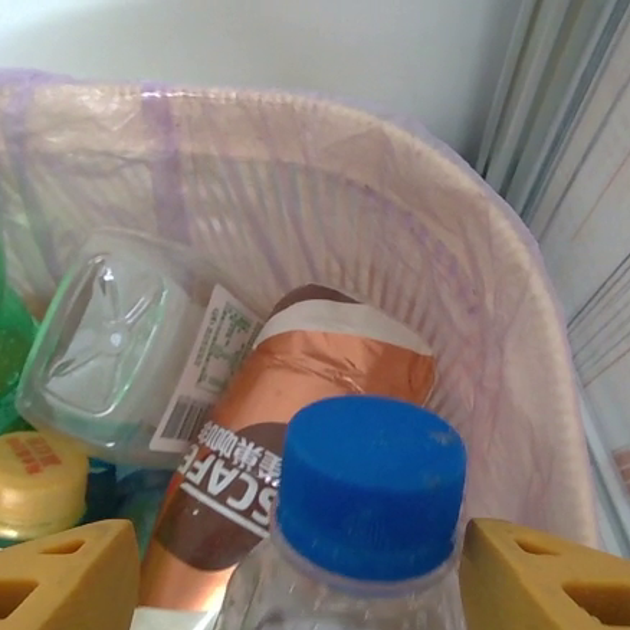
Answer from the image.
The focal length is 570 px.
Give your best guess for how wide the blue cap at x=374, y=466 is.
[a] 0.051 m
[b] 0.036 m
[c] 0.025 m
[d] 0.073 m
c
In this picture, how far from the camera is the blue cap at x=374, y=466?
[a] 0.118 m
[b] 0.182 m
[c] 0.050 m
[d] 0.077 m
d
